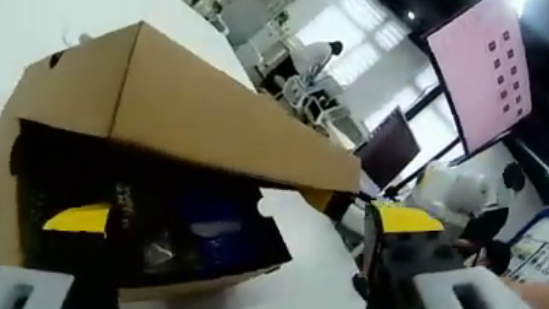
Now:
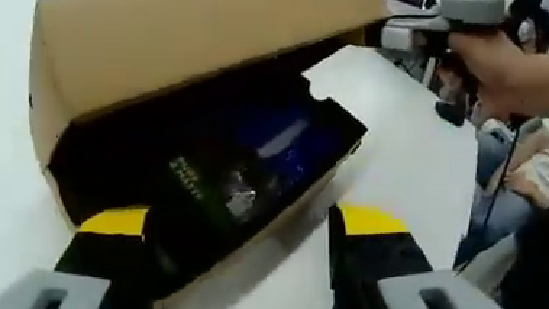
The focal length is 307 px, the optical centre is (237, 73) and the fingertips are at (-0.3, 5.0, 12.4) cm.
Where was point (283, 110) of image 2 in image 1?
[227, 206]
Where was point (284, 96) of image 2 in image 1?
[235, 196]
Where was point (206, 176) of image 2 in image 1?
[139, 215]
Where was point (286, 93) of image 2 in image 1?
[237, 193]
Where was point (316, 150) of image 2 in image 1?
[239, 253]
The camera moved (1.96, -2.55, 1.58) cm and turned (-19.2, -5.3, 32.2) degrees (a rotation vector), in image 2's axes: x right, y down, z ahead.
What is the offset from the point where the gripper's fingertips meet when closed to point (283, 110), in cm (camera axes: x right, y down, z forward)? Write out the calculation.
Same point in image 1: (227, 206)
Lens distortion: too large to triangulate
Estimated depth ≈ 34.3 cm
Right of the camera = (x - centre x) · depth / focal length = (283 - 237) · 34.3 / 307 = 5.1 cm
Down from the camera = (y - centre y) · depth / focal length = (110 - 73) · 34.3 / 307 = 4.1 cm
From the fingertips = (right, down, depth) - fingertips = (5.1, 4.1, 34.3) - (-0.3, 5.0, 12.4) = (5.4, -0.9, 21.9) cm
If I closed now, would that point be between the fingertips? no
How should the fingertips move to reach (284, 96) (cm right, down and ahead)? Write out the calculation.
Same point in image 1: (235, 196)
Lens distortion: too large to triangulate
Estimated depth ≈ 36.6 cm
Right of the camera = (x - centre x) · depth / focal length = (284 - 237) · 36.6 / 307 = 5.6 cm
Down from the camera = (y - centre y) · depth / focal length = (96 - 73) · 36.6 / 307 = 2.7 cm
From the fingertips = (right, down, depth) - fingertips = (5.6, 2.7, 36.6) - (-0.3, 5.0, 12.4) = (5.9, -2.3, 24.2) cm
If I closed now, would that point be between the fingertips? no
